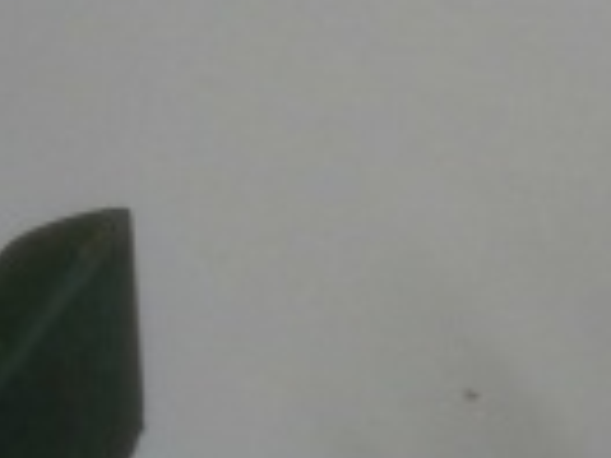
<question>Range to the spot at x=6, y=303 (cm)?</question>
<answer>8.3cm</answer>
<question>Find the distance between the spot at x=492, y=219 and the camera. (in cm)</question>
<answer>22.4cm</answer>
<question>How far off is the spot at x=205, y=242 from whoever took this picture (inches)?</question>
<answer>9.0in</answer>
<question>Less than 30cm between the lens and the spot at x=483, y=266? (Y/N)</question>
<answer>Y</answer>
